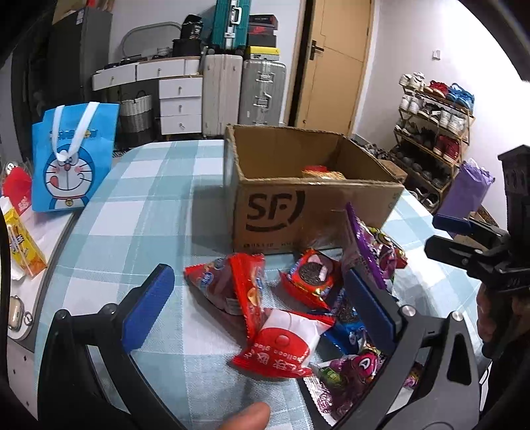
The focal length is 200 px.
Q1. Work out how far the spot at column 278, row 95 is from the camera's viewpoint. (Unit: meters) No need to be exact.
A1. ~1.8 m

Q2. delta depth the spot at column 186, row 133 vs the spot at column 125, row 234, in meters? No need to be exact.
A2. ~1.8 m

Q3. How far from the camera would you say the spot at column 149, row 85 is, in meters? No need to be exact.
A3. ~1.7 m

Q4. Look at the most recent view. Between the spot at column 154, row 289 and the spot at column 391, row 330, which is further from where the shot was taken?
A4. The spot at column 154, row 289

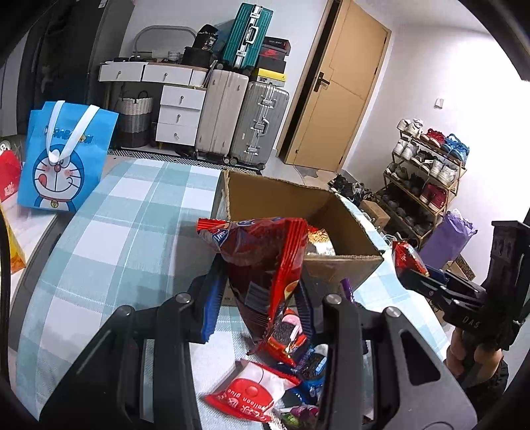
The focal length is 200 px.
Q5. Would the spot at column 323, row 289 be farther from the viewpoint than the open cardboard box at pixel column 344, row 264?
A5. No

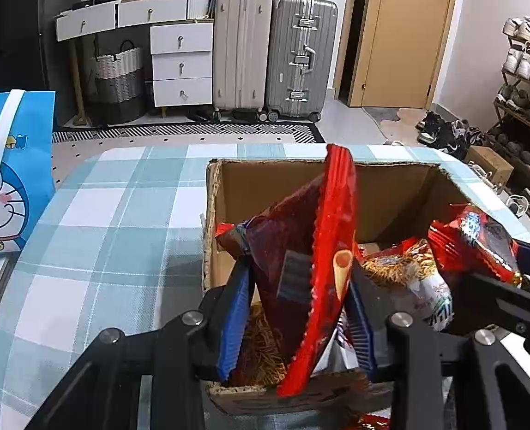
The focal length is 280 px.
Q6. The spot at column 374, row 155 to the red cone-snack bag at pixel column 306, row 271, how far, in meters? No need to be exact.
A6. ~0.4 m

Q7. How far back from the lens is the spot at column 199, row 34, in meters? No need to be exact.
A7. ~1.6 m

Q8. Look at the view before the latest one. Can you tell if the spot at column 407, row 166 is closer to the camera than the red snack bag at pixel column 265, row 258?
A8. No

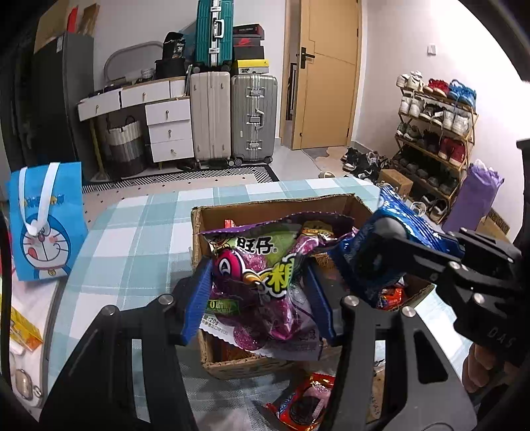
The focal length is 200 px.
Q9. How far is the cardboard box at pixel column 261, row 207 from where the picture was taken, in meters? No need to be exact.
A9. ~0.3 m

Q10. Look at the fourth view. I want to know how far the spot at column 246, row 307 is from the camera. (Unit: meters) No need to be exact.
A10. ~0.1 m

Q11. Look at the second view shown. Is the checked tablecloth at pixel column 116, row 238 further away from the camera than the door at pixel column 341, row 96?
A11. No

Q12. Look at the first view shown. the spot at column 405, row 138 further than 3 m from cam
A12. No

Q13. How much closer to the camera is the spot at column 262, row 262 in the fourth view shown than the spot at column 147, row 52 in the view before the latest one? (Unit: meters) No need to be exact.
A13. 1.6 m

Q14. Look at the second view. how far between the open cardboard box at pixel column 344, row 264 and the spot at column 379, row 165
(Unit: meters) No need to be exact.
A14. ~2.9 m

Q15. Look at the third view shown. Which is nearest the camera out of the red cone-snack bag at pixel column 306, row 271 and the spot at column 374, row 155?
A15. The red cone-snack bag at pixel column 306, row 271

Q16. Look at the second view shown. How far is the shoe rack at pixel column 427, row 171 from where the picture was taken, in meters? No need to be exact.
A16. ~1.4 m

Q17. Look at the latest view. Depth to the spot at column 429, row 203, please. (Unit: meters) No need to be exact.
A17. ~1.4 m

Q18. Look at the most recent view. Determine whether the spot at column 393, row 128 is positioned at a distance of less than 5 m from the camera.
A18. Yes

